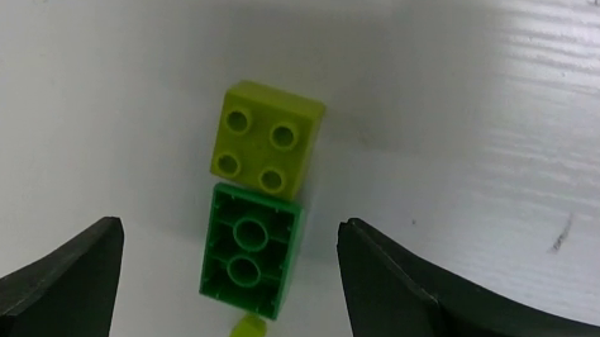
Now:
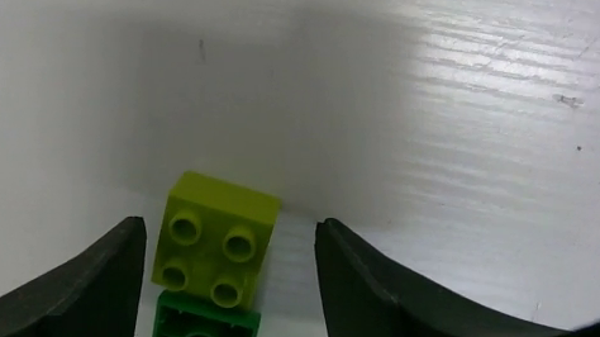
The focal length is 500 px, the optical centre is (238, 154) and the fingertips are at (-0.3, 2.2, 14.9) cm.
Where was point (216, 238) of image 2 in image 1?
[264, 128]
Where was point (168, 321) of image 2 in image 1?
[223, 207]
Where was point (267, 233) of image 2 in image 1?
[309, 126]
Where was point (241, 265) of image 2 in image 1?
[285, 153]
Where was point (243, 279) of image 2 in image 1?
[287, 166]
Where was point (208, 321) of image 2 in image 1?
[256, 206]
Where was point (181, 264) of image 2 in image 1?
[234, 152]
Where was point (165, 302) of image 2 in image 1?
[220, 187]
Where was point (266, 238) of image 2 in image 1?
[308, 130]
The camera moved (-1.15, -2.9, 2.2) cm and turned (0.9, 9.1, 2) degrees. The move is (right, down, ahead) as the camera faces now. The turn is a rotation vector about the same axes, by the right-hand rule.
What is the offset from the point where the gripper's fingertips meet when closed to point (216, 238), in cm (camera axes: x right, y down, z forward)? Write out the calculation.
Same point in image 1: (264, 128)
Lens distortion: small
Corrected for the turn = (264, 128) rotated by (-0.9, -9.1, -2) degrees = (184, 136)
Parallax in y = 136 - 238 = -102 px
Pixels from centre = 136 - 154 = -18 px
Depth = (focal length · move down - pixels from centre · move ahead) / parallax = (500 · (-2.9) - (-18) · 2.2) / (-102) = (-1450 - (-39.6)) / (-102) = -1410.4 / (-102) = 13.8 cm
Right of the camera = (x - centre x) · depth / focal length = (216 - 238) · 13.8 / 500 = -0.6 cm
Down from the camera = (y - centre y) · depth / focal length = (238 - 154) · 13.8 / 500 = 2.3 cm
Offset = (right, down, depth) - fingertips = (-0.6, 2.3, 13.8) - (-0.3, 2.2, 14.9) = (-0.3, 0.1, -1.1) cm
Between the fingers? yes
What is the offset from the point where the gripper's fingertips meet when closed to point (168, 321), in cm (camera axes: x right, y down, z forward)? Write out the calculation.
Same point in image 1: (223, 207)
Lens distortion: small
Corrected for the turn = (223, 207) rotated by (-0.9, -9.1, -2) degrees = (144, 218)
Parallax in y = 218 - 321 = -103 px
Pixels from centre = 218 - 154 = 64 px
Depth = (focal length · move down - pixels from centre · move ahead) / parallax = (500 · (-2.9) - 64 · 2.2) / (-103) = (-1450 - 140.8) / (-103) = -1590.8 / (-103) = 15.4 cm
Right of the camera = (x - centre x) · depth / focal length = (168 - 238) · 15.4 / 500 = -2.2 cm
Down from the camera = (y - centre y) · depth / focal length = (321 - 154) · 15.4 / 500 = 5.1 cm
Offset = (right, down, depth) - fingertips = (-2.2, 5.1, 15.4) - (-0.3, 2.2, 14.9) = (-1.9, 2.9, 0.5) cm
Between the fingers? no
